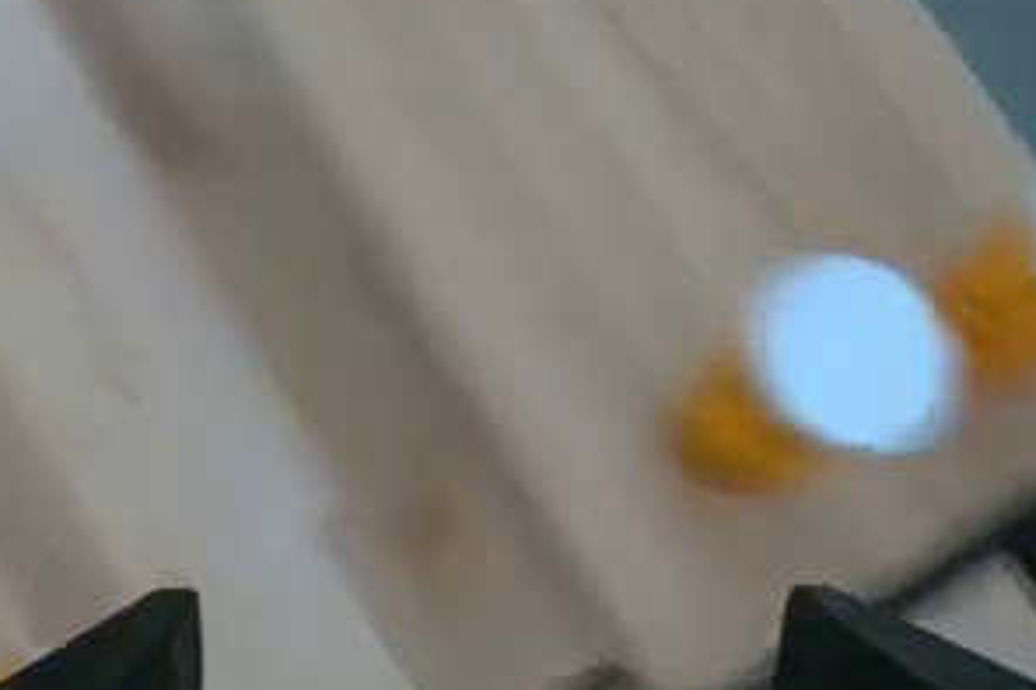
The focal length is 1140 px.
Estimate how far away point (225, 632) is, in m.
0.43
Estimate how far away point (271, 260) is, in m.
0.46
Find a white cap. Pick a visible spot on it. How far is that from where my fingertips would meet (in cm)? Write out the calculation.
Where the fingertips would meet: at (499, 639), depth ≈ 10.9 cm
White cap: at (852, 348), depth ≈ 25.1 cm
Ahead = object depth - fingertip depth = 25.1 - 10.9 = 14.2 cm
Right of the fingertips ≈ 9.2 cm
Down from the fingertips ≈ -4.0 cm
Straight-line distance = sqrt(ahead^2 + right^2 + down^2) = sqrt(14.2^2 + 9.2^2 + (-4.0)^2) = 17.4 cm
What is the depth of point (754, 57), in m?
0.34
